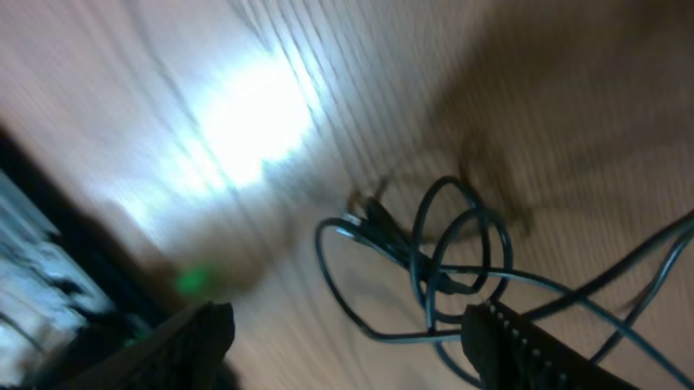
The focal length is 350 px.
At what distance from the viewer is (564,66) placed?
168 mm

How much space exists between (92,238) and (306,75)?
0.720 ft

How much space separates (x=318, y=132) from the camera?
204 millimetres

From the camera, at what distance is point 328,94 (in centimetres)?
19.3

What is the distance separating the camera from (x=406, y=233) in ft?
0.741

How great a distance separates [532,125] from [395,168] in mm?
76

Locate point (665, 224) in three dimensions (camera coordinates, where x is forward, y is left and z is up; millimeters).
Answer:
(196, -178, -17)

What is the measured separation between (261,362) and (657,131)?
0.325m

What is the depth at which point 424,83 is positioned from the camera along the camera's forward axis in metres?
0.182

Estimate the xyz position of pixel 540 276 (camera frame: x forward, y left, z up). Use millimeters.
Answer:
(225, -122, -52)

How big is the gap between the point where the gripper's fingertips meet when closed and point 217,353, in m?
0.038

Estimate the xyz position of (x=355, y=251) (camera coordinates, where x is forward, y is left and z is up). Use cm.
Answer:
(23.9, -0.4, -3.8)

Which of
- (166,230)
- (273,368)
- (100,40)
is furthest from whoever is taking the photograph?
(273,368)

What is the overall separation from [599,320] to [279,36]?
26.7cm

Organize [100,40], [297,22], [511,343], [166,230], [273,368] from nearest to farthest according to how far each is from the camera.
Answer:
1. [511,343]
2. [297,22]
3. [100,40]
4. [166,230]
5. [273,368]

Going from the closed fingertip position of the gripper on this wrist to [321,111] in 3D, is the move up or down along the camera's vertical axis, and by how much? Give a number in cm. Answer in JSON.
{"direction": "up", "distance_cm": 8.1}

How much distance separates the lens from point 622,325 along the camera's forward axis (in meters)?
0.232

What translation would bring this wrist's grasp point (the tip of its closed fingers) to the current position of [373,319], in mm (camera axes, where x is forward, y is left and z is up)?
(170, -19, -60)

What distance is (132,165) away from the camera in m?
0.235

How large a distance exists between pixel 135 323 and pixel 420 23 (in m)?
0.293

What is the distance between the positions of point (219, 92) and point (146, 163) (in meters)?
0.078

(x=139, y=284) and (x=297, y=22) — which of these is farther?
(x=139, y=284)

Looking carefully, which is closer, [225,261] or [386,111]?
[386,111]

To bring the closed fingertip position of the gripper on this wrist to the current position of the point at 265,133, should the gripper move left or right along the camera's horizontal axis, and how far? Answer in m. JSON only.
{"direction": "left", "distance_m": 0.049}

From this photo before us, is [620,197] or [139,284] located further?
[139,284]

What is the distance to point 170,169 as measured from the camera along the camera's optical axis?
23.2 centimetres

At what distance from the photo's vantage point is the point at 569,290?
22.6 cm
